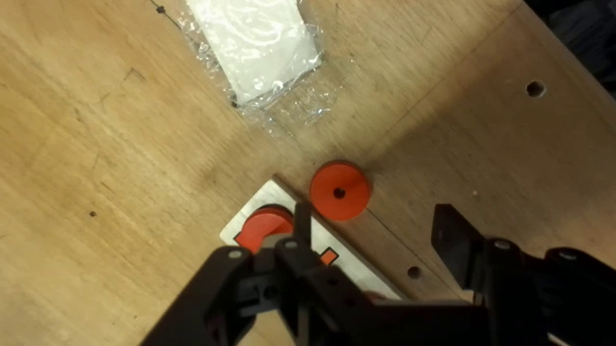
the loose orange-red disc seen at 340,203 further than 400 mm from cam
Return a boolean. -> false
Estimate depth: the wrapped plank seen at 252,38. Use a full sentence. -> Measured from the camera, the wrapped plank seen at 252,38 is 190 mm away.
Quick check: how far is the pegged board seen at 353,267 from the bench seen at 409,226? Use a full sentence. -> The 3D distance between the pegged board seen at 353,267 and the bench seen at 409,226 comes to 44 mm.
